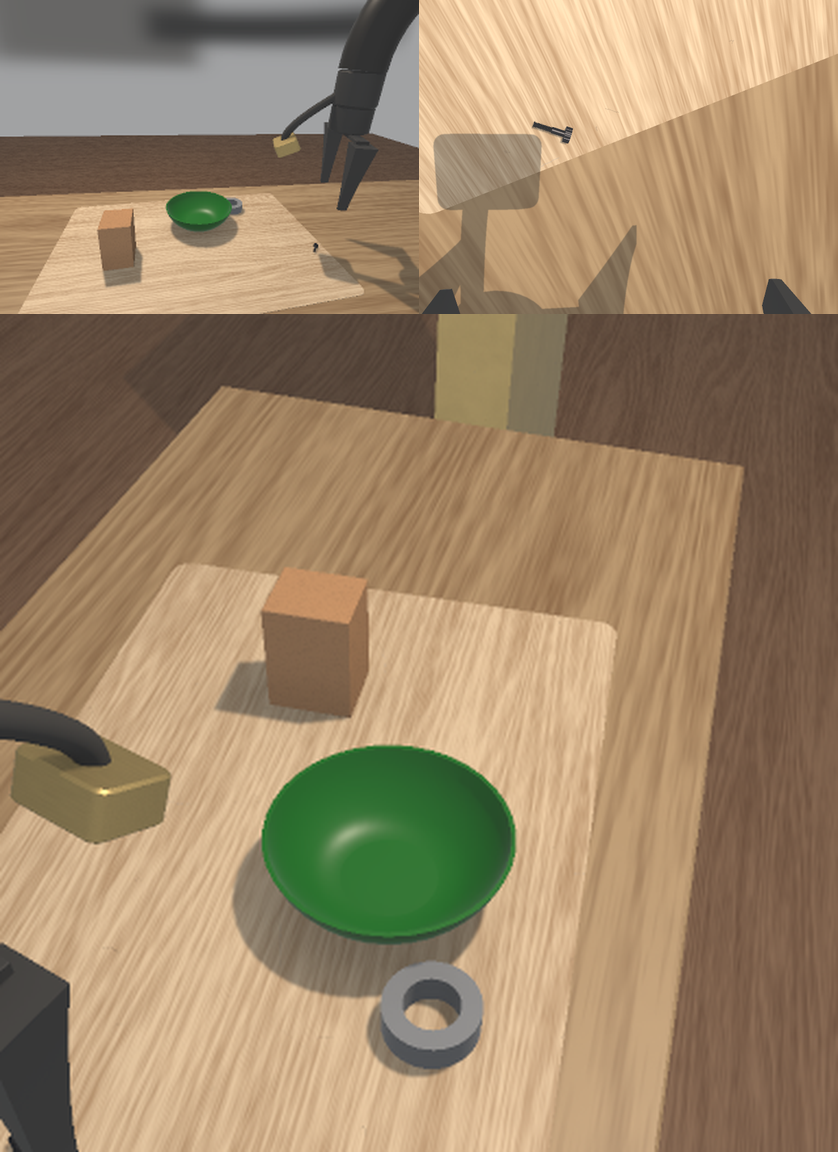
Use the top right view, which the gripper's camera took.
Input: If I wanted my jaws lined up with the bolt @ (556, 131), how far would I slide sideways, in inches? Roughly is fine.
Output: 1 inch to the left
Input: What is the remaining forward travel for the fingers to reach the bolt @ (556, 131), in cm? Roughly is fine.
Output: 10 centimeters
